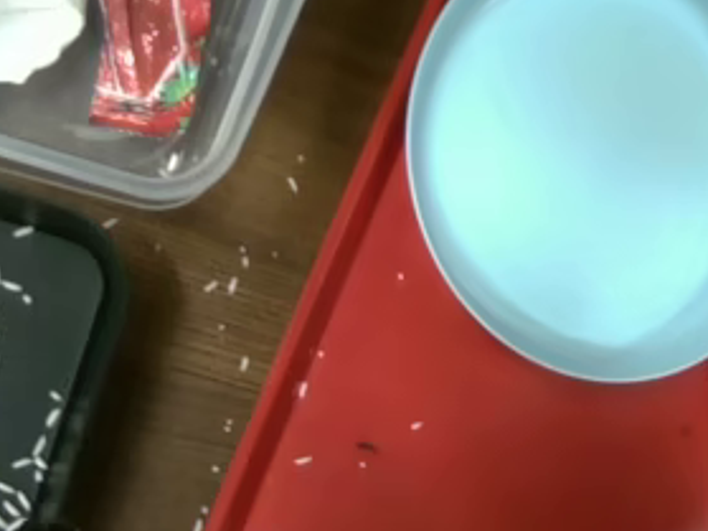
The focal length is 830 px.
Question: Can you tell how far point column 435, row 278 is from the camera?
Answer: 324 mm

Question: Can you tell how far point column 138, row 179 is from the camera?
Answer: 297 mm

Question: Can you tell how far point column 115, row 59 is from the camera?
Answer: 285 mm

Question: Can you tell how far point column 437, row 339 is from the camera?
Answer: 325 mm

